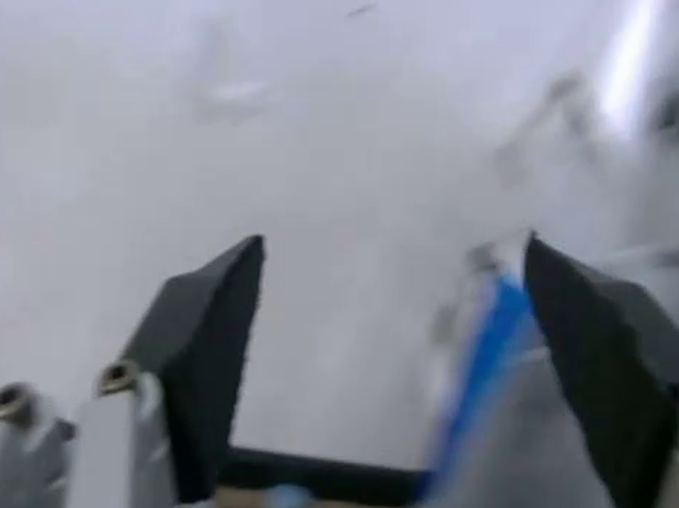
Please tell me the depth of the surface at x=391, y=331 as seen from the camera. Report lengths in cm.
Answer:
52.2 centimetres.
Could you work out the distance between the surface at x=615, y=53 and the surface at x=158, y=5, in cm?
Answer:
36.2 centimetres.
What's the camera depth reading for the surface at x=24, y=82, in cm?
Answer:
40.6 centimetres.
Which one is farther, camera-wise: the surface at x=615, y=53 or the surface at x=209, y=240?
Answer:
The surface at x=209, y=240.
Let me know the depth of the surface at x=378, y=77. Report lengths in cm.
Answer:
41.5 centimetres.
